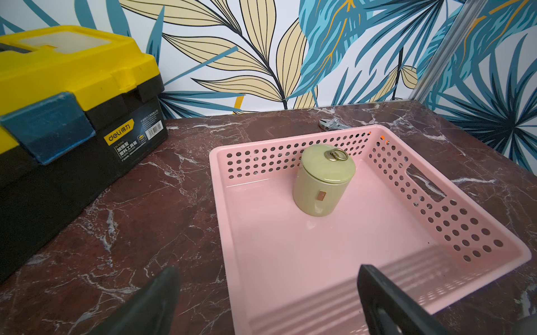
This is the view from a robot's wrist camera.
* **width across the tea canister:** 72 mm
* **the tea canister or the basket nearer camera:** the tea canister
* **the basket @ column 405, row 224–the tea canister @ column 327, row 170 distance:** 186 mm
